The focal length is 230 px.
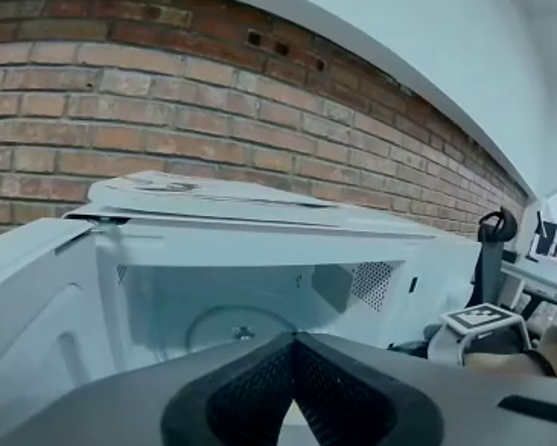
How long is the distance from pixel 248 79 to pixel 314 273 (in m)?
0.464

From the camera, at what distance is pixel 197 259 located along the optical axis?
15.1cm

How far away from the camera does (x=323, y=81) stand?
569 mm

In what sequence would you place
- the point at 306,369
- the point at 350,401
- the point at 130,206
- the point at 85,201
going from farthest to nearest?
the point at 85,201 → the point at 130,206 → the point at 306,369 → the point at 350,401

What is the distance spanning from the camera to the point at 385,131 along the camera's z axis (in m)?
0.697

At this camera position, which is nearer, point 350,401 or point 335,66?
point 350,401

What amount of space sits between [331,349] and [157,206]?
0.123 meters

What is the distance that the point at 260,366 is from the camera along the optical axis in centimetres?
7.9

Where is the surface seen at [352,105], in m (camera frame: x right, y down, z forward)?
(0.218, -0.352, 0.623)

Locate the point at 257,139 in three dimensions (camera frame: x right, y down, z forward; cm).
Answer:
(-5.1, -20.5, 54.2)

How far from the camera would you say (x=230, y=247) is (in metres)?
0.158

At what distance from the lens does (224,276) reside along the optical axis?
0.421 m

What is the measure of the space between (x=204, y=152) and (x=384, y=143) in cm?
57.5

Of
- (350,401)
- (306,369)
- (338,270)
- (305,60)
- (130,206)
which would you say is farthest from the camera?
(305,60)

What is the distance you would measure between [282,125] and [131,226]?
0.504m

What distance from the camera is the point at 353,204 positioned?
711 millimetres

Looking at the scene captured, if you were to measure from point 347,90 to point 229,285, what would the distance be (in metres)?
0.617

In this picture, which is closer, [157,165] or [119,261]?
[119,261]

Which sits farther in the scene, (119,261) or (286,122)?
(286,122)

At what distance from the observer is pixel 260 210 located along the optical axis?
16.0 cm

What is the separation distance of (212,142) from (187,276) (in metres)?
0.299

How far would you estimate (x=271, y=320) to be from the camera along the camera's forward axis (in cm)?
38.8

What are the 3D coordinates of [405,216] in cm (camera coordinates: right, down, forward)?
(50.6, -2.4, 84.1)
